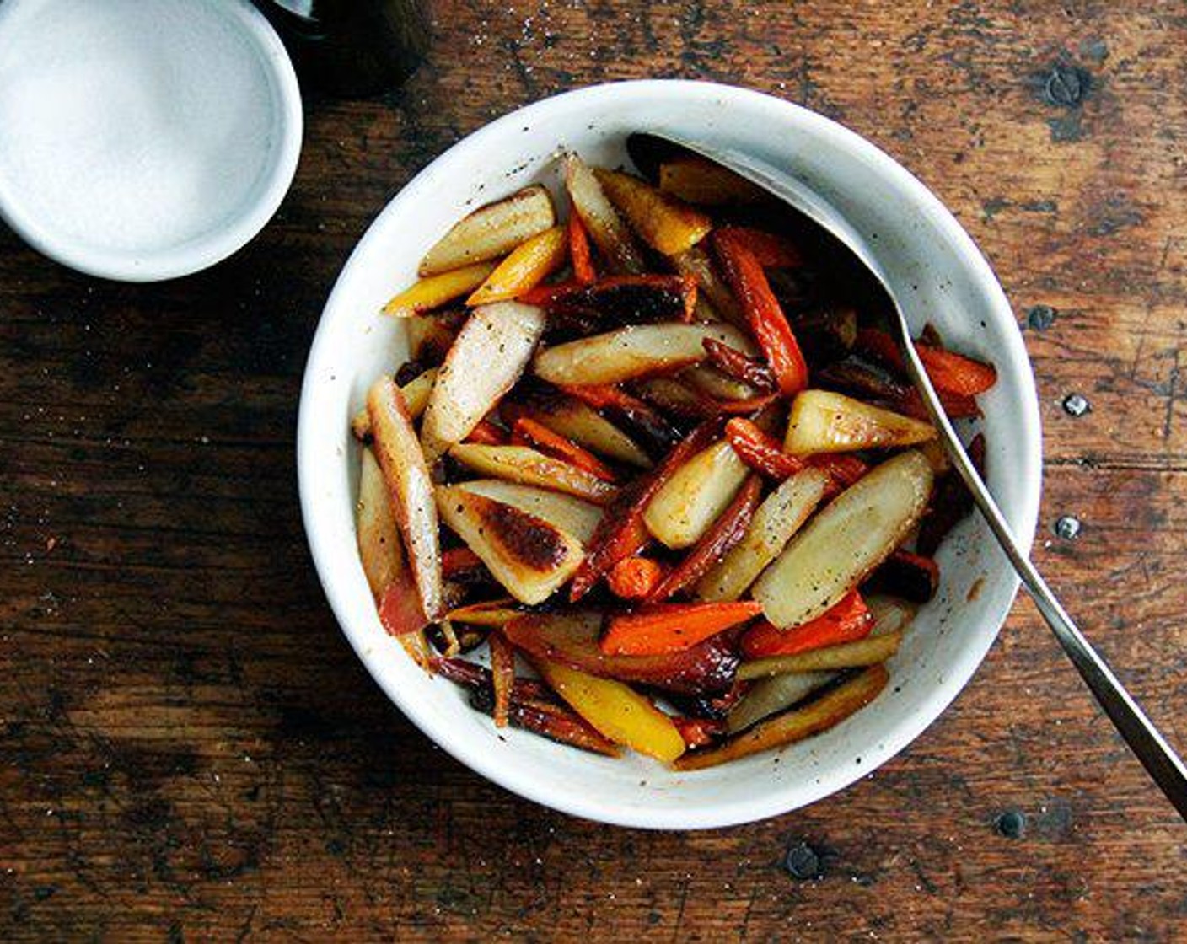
Quick one: depth of the orange carrot slice at column 672, row 627?
a. 104.5cm
b. 68.1cm
c. 44.4cm
b
The white ceramic bowl at column 904, row 259 is how far from the camera?
a. 117.0cm
b. 70.1cm
c. 42.0cm
d. 195.2cm
b
Camera-to-caramelized vegetable at column 407, row 490 range?
a. 68.7cm
b. 116.3cm
a
